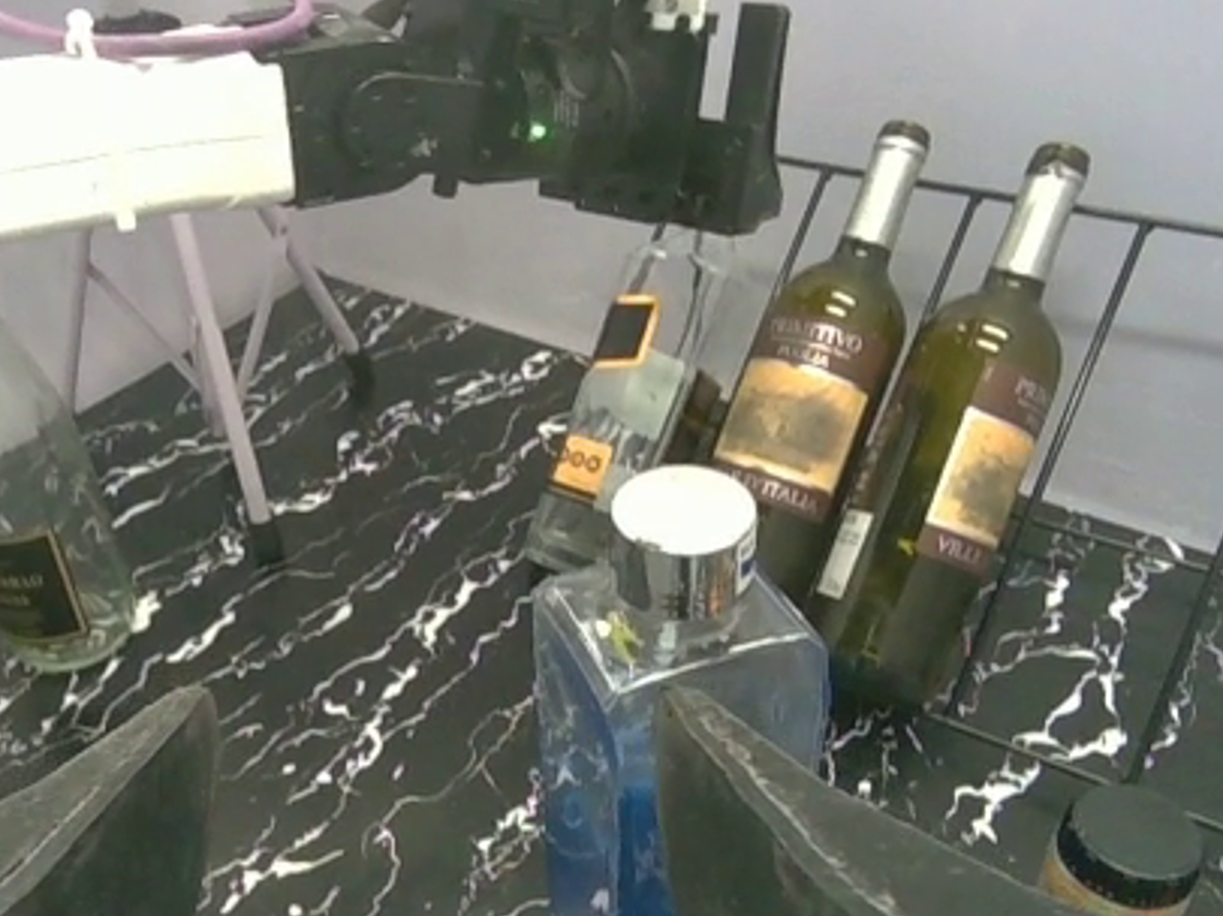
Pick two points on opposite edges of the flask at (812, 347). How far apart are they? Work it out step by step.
Physical size: about 7.2 cm
Edge pixels: (759, 327), (889, 376)
Apparent size = sqrt((889 - 759)^2 + (376 - 327)^2) = 139 px
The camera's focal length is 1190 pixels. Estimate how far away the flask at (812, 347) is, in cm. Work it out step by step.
Depth = focal length * physical size / apparent size = 1190 * 7.2 / 139 = 61.6 cm
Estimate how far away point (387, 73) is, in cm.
42.4
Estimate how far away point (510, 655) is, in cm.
68.8
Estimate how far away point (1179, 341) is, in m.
0.666
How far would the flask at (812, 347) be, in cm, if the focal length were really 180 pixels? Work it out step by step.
Depth = focal length * physical size / apparent size = 180 * 7.2 / 139 = 9.3 cm
